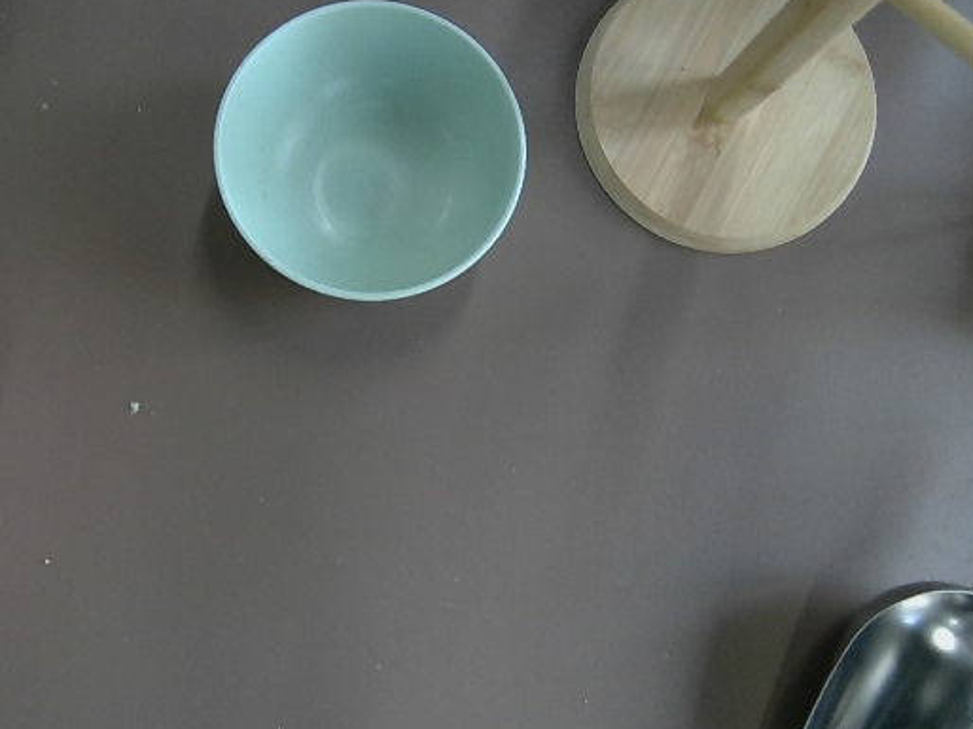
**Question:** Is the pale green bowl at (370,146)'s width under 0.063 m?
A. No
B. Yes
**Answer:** A.

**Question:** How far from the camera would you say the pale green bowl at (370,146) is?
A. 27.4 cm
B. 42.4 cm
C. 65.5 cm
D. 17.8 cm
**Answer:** B.

